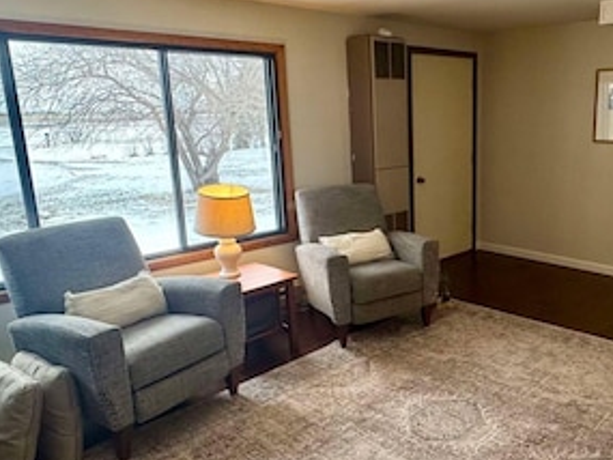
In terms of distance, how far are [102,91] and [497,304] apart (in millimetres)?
2931

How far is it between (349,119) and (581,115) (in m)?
2.04

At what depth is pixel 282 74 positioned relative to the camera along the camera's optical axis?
12.6 feet

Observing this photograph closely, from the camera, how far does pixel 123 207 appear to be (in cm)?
351

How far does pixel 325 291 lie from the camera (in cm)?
335

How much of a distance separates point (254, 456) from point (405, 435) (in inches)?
26.0

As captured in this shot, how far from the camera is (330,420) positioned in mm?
2576

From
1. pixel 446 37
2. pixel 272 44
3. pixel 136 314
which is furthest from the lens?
pixel 446 37

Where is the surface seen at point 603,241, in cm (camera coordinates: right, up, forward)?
(265, -11, 422)

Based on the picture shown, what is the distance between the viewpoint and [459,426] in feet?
7.78

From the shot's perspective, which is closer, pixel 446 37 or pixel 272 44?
pixel 272 44

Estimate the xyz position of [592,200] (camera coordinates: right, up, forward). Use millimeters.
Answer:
(2560, 259, 4251)

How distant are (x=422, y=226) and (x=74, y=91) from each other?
292 centimetres

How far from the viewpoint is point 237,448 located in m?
2.46

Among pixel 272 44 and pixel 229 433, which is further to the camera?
pixel 272 44

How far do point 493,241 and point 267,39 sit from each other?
3002 millimetres

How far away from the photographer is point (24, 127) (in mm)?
3143

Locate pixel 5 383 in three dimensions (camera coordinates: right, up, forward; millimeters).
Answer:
(-1157, -627, 2482)

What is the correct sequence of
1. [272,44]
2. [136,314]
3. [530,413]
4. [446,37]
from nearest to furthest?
[530,413], [136,314], [272,44], [446,37]

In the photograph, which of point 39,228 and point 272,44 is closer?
point 39,228

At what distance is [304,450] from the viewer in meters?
2.38

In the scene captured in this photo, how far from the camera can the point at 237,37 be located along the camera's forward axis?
12.0ft

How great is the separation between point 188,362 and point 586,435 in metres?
1.87
